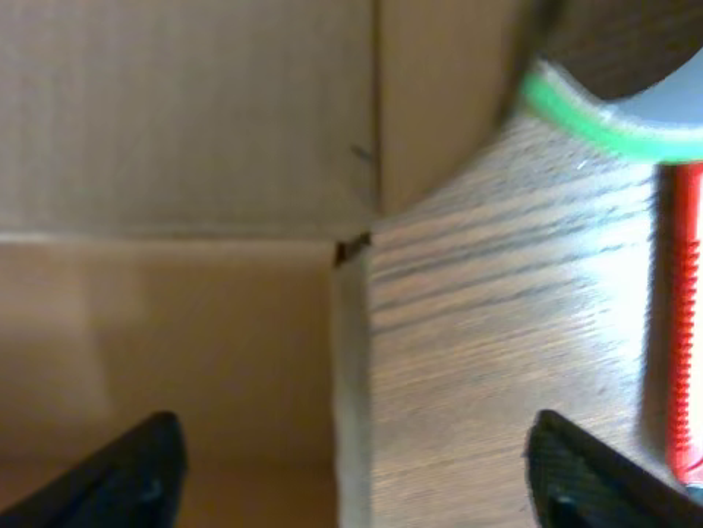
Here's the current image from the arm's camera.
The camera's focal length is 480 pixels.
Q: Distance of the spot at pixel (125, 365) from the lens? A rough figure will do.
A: Depth: 0.18 m.
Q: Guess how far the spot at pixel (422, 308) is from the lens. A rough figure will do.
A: 0.17 m.
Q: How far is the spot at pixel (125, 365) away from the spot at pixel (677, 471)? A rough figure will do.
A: Around 0.22 m, point to point.
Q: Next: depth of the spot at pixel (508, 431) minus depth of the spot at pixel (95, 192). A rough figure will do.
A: 0.03 m farther.
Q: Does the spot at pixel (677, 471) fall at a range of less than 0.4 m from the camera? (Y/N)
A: Y.
